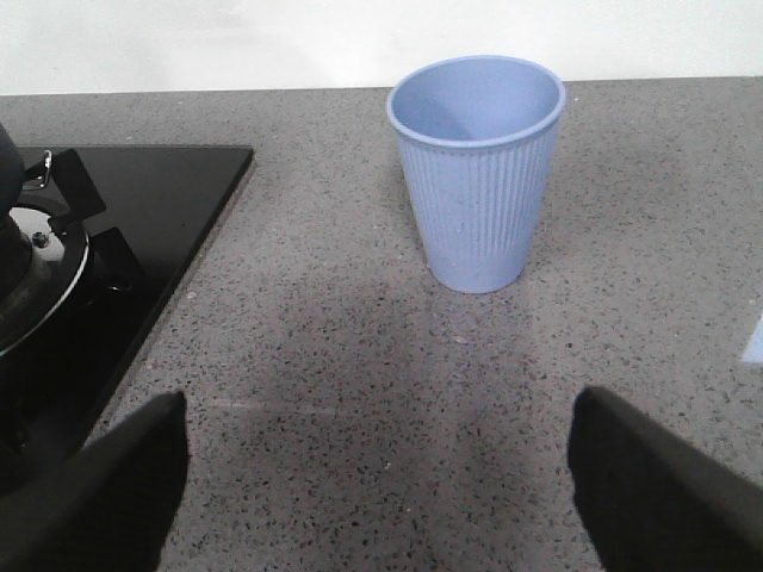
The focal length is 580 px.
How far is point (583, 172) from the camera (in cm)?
39.8
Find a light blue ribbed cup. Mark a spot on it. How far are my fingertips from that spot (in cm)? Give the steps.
Where the fingertips would meet: at (389, 432), depth ~ 11.7 cm
Light blue ribbed cup: at (475, 118), depth ~ 31.5 cm
Forward = object depth - fingertip depth = 31.5 - 11.7 = 19.8 cm
Right of the fingertips ~ 4.7 cm
Down from the fingertips ~ -11.5 cm
Straight-line distance = sqrt(forward**2 + right**2 + down**2) = sqrt(19.8**2 + 4.7**2 + (-11.5)**2) = 23.4 cm
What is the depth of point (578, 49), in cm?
46.4
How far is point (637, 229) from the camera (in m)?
0.351
